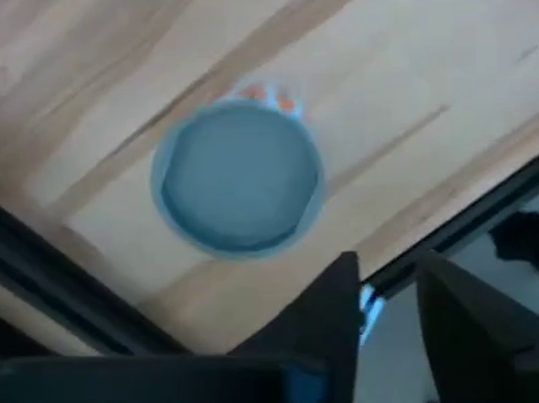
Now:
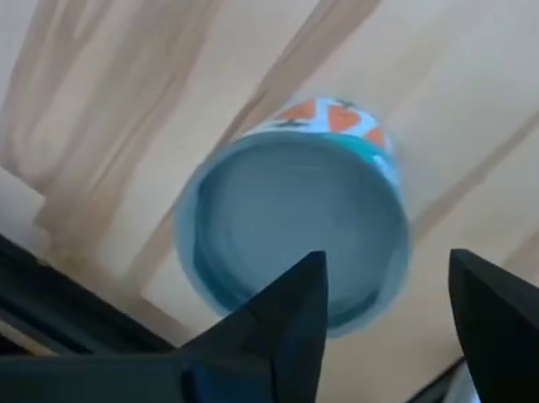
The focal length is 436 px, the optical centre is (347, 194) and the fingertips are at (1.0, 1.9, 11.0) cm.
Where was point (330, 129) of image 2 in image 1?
[280, 108]
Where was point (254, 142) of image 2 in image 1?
[228, 109]
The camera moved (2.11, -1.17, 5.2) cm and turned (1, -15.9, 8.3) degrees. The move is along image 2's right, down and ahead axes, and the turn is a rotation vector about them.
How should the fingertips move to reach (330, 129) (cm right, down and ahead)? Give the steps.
Same point in image 1: (280, 108)
Lens distortion: small
Without the rotation = (280, 108) rotated by (-1, 15.9, -8.3) degrees = (390, 118)
Shift in x = 390 - 330 = 60 px
Pixels from centre = 390 - 347 = 43 px
Depth = (focal length * move right - pixels from centre * move ahead) / shift = (436 * 2.11 - 43 * 5.2) / 60 = (919.96 - 223.6) / 60 = 696.36 / 60 = 11.6 cm
Right of the camera = (x - centre x) * depth / focal length = (330 - 347) * 11.6 / 436 = -0.5 cm
Down from the camera = (y - centre y) * depth / focal length = (129 - 194) * 11.6 / 436 = -1.7 cm
Offset = (right, down, depth) - fingertips = (-0.5, -1.7, 11.6) - (1.0, 1.9, 11.0) = (-1.5, -3.6, 0.6) cm
Is that point where the fingertips would close? no
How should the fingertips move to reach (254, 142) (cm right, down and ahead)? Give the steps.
Same point in image 1: (228, 109)
Lens distortion: small
Without the rotation = (228, 109) rotated by (-1, 15.9, -8.3) degrees = (342, 129)
Shift in x = 342 - 254 = 88 px
Pixels from centre = 342 - 347 = -5 px
Depth = (focal length * move right - pixels from centre * move ahead) / shift = (436 * 2.11 - (-5) * 5.2) / 88 = (919.96 - (-26)) / 88 = 945.96 / 88 = 10.7 cm
Right of the camera = (x - centre x) * depth / focal length = (254 - 347) * 10.7 / 436 = -2.3 cm
Down from the camera = (y - centre y) * depth / focal length = (142 - 194) * 10.7 / 436 = -1.3 cm
Offset = (right, down, depth) - fingertips = (-2.3, -1.3, 10.7) - (1.0, 1.9, 11.0) = (-3.3, -3.2, -0.3) cm
Is that point where the fingertips would close? no
